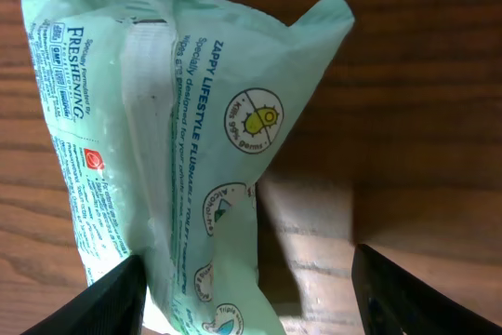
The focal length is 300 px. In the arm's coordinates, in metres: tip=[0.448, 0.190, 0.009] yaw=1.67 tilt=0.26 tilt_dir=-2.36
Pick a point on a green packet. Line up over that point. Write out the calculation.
Green packet: at (178, 79)
Spot straight below the gripper: (240, 277)
Error right in the picture ≈ -0.011 m
Error up in the picture ≈ 0.059 m
Picture right, in the arm's axes = (cos(yaw), sin(yaw)) = (cos(1.67), sin(1.67)) = (-0.099, 0.995)
Picture up, in the arm's axes = (-sin(yaw), cos(yaw)) = (-0.995, -0.099)
Move = error right * picture right + error up * picture up = -0.011 * (-0.099, 0.995) + 0.059 * (-0.995, -0.099) = (-0.058, -0.017) m
Goal = tip + move = (0.448, 0.190) + (-0.058, -0.017) = (0.390, 0.173) m
Length of the move = sqrt((-0.058)^2 + (-0.017)^2) = 0.060 m
Lined up before moving (within 0.02 m)? 0.060 >= 0.02, so no
